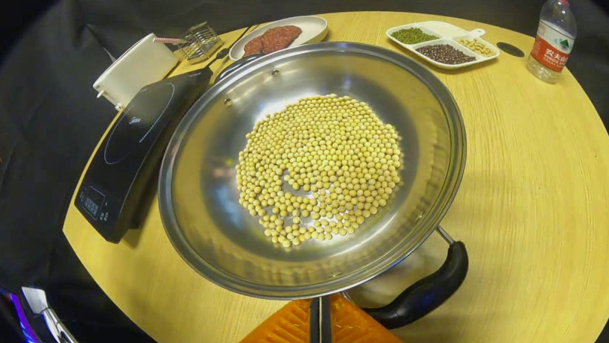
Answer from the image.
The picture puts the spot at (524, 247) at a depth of 13 cm.
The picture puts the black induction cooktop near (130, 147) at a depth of 31 cm.
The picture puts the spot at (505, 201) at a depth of 16 cm.
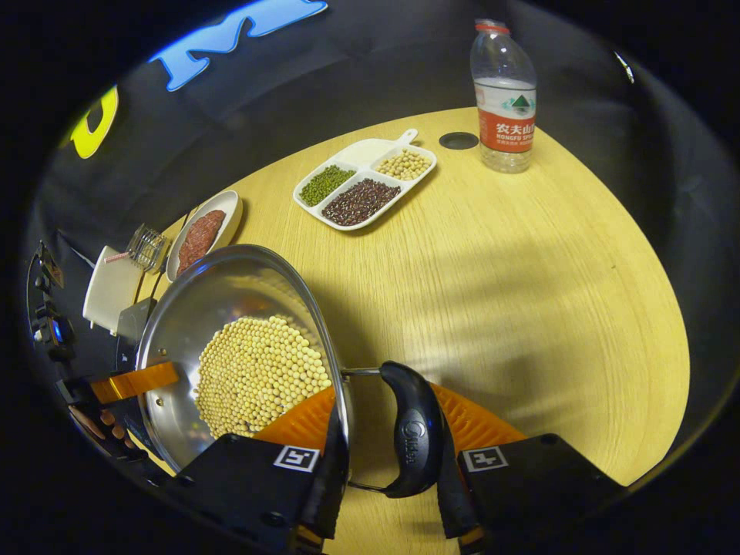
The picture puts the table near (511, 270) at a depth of 18 cm.
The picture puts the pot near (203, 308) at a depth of 22 cm.
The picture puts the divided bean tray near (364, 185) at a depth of 27 cm.
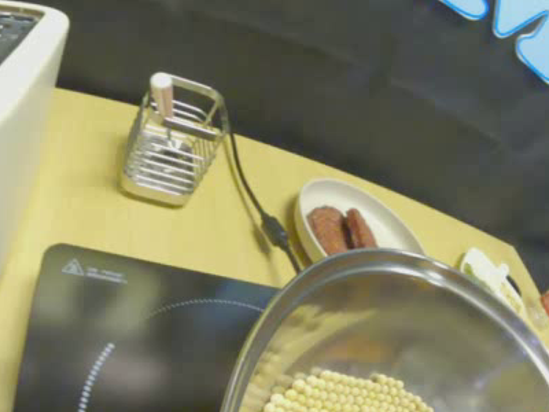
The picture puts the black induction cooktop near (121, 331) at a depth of 24 cm.
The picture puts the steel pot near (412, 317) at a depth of 27 cm.
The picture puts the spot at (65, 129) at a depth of 44 cm.
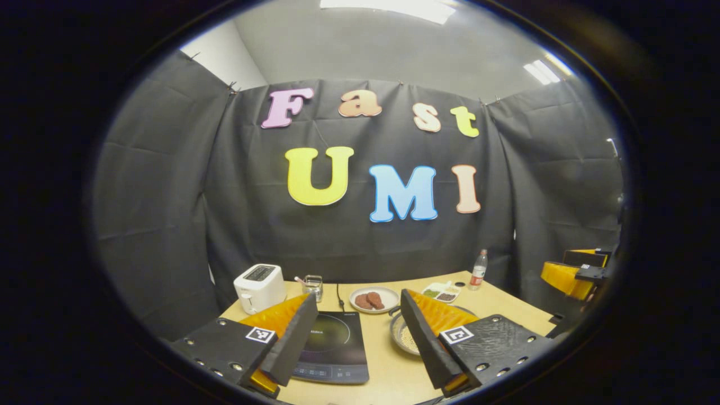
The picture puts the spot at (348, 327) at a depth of 45 cm.
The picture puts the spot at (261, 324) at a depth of 8 cm.
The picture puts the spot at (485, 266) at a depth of 69 cm.
